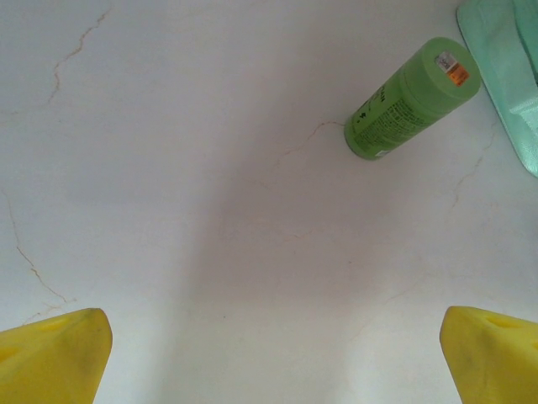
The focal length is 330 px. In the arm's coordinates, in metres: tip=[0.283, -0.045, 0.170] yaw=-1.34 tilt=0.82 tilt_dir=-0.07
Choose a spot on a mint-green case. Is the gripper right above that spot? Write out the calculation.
Mint-green case: pixel (504, 60)
Where the gripper would land: (208, 318)
Gap right in the image ≈ 0.299 m
Gap up in the image ≈ 0.259 m
Image right, in the arm's axes = (cos(yaw), sin(yaw)) = (cos(-1.34), sin(-1.34)) = (0.229, -0.973)
Image up, in the arm's axes = (-sin(yaw), cos(yaw)) = (0.973, 0.229)
Move = gap right × image right + gap up × image up = 0.299 × (0.229, -0.973) + 0.259 × (0.973, 0.229) = (0.320, -0.232) m
New position = tip + move = (0.283, -0.045) + (0.320, -0.232) = (0.603, -0.277) m
Distance to move = √(0.320² + (-0.232)²) = 0.395 m
Lined up (within 0.02 m)? 0.395 ≥ 0.02, so no
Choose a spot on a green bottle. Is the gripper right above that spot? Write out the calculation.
Green bottle: pixel (413, 97)
Where the gripper would land: (208, 318)
Gap right in the image ≈ 0.123 m
Gap up in the image ≈ 0.145 m
Image right, in the arm's axes = (cos(yaw), sin(yaw)) = (cos(-1.34), sin(-1.34)) = (0.229, -0.973)
Image up, in the arm's axes = (-sin(yaw), cos(yaw)) = (0.973, 0.229)
Move = gap right × image right + gap up × image up = 0.123 × (0.229, -0.973) + 0.145 × (0.973, 0.229) = (0.169, -0.086) m
New position = tip + move = (0.283, -0.045) + (0.169, -0.086) = (0.452, -0.131) m
Distance to move = √(0.169² + (-0.086)²) = 0.190 m
Lined up (within 0.02 m)? 0.190 ≥ 0.02, so no
